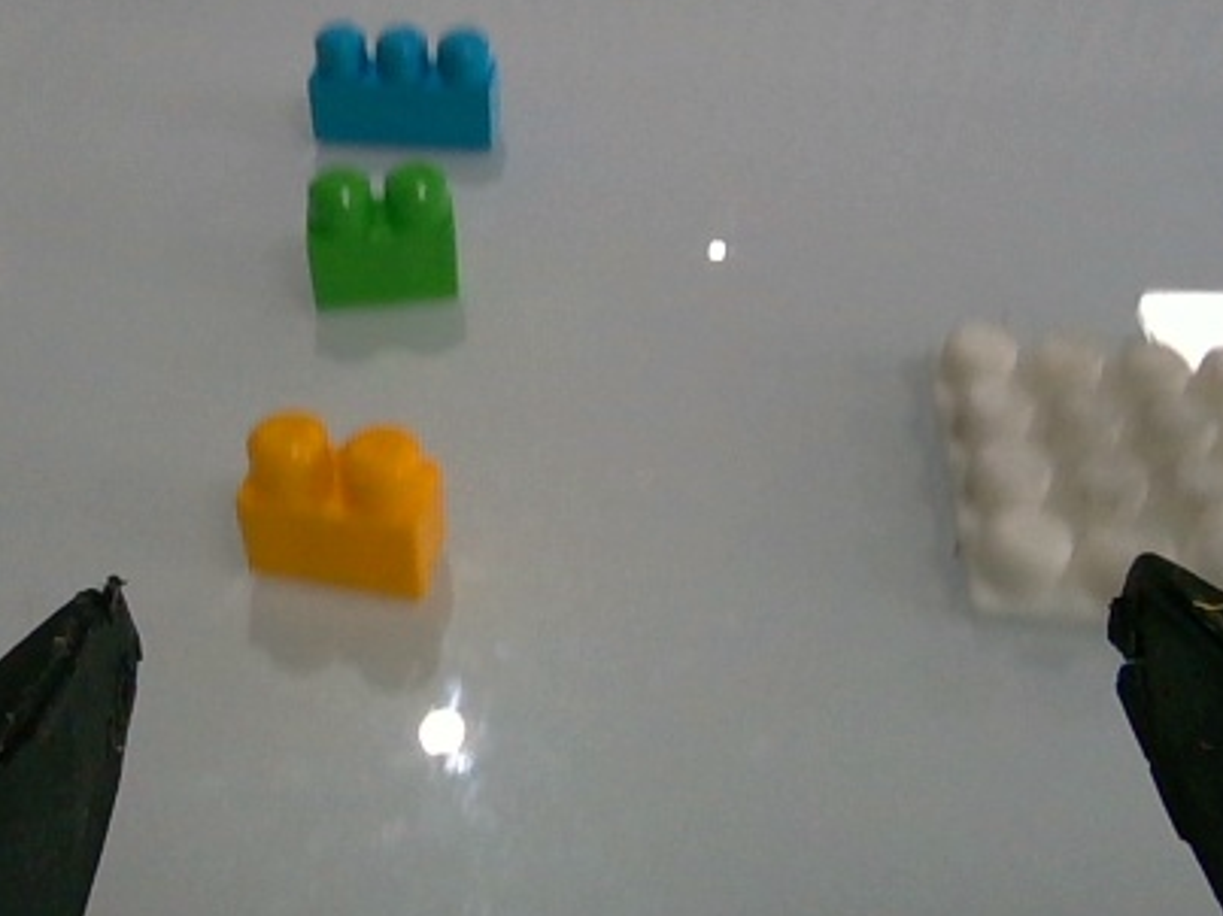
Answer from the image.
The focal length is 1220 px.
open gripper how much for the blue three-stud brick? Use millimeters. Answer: 61 millimetres
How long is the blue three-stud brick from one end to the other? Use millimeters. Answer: 95 millimetres
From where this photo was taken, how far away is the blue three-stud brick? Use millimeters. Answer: 620 millimetres
